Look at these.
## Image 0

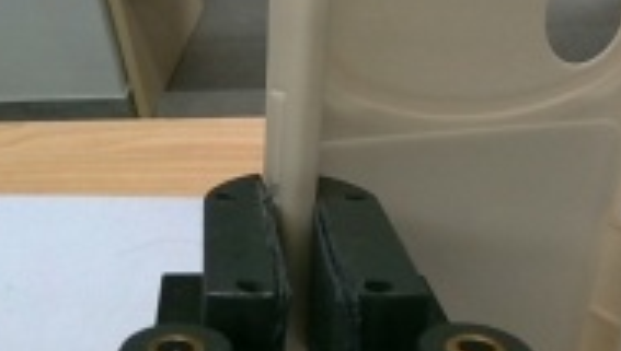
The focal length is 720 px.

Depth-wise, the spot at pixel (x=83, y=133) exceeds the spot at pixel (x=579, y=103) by 28.7 cm.
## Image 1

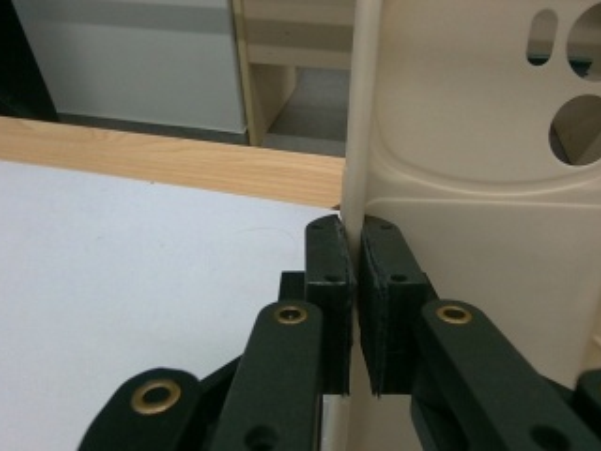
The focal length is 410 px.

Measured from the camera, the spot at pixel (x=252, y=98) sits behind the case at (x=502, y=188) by 130.9 cm.
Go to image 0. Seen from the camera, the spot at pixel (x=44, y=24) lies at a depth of 139.7 cm.
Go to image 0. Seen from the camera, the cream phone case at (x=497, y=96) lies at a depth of 10.0 cm.
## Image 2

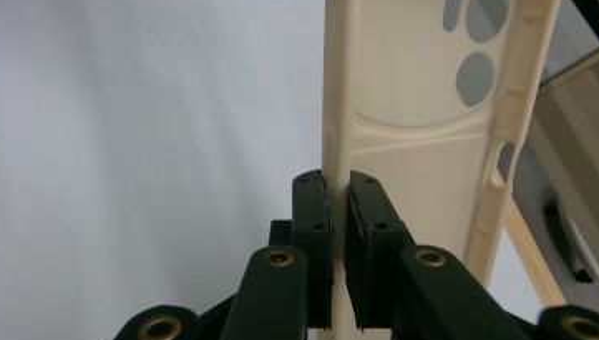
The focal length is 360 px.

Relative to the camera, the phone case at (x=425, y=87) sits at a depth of 12.6 cm.
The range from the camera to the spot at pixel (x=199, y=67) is 25.8 cm.
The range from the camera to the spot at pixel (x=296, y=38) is 33.2 cm.
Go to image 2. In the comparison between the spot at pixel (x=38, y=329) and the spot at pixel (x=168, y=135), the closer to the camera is the spot at pixel (x=38, y=329).
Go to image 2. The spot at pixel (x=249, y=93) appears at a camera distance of 27.2 cm.
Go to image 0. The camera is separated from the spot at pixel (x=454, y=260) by 10.9 cm.
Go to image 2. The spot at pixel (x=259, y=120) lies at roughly 26.5 cm from the camera.
